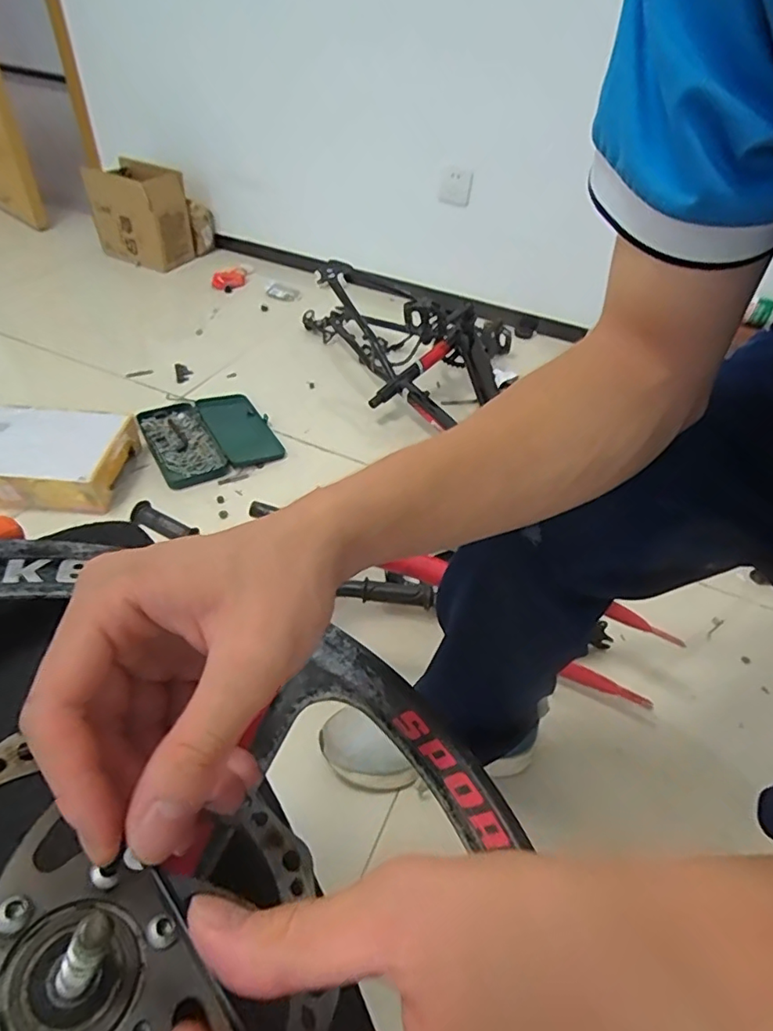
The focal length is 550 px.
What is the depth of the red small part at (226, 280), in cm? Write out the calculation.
Endpoints: (211, 284), (246, 277)
Actual size ~ 11.3 cm
Size in pixels = sqrt((246 - 211)**2 + (284 - 277)**2) = 36 px
Depth = focal length * actual size / size in pixels = 550 * 11.3 / 36 = 172.6 cm
